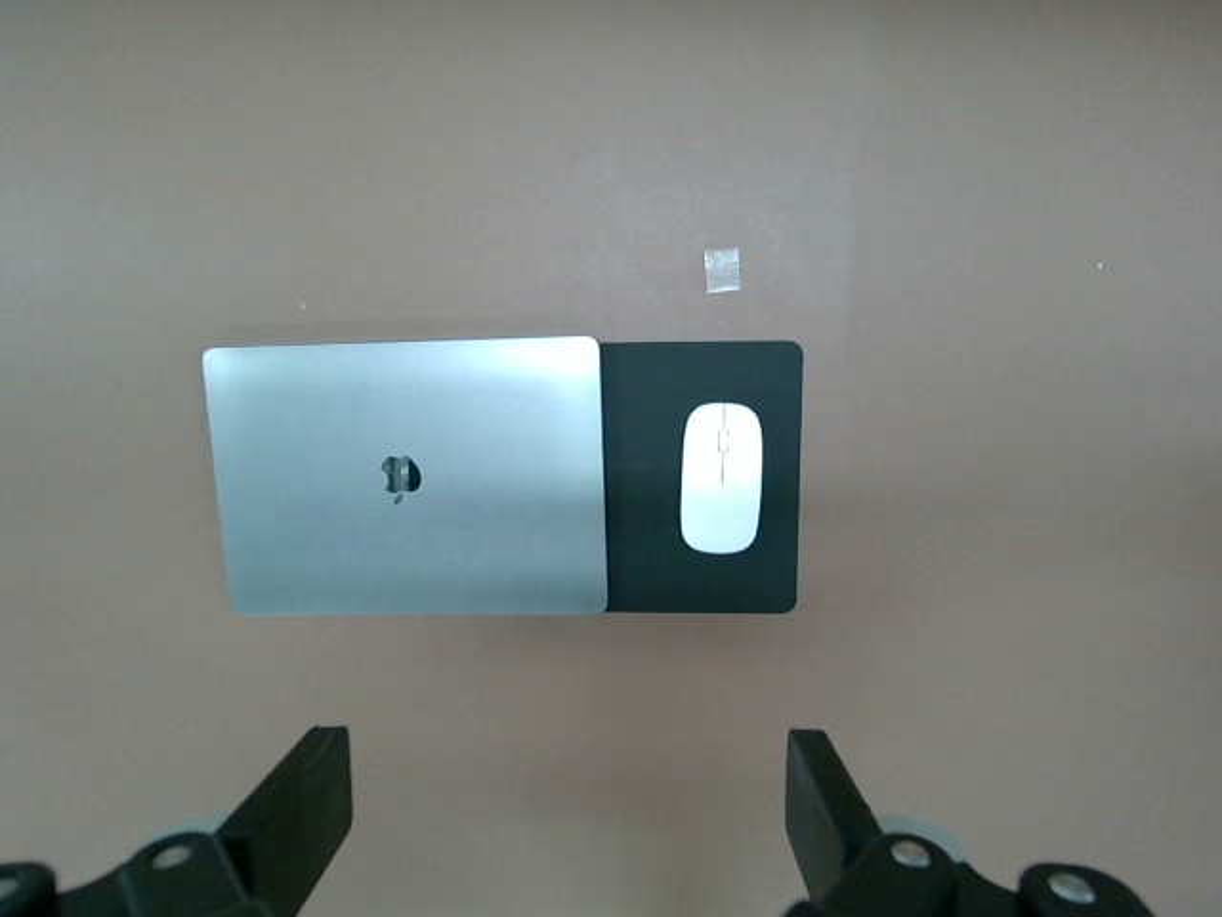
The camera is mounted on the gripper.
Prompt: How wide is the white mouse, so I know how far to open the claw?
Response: 6 centimeters

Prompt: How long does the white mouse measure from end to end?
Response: 11 centimeters

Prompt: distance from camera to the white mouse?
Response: 55 centimeters

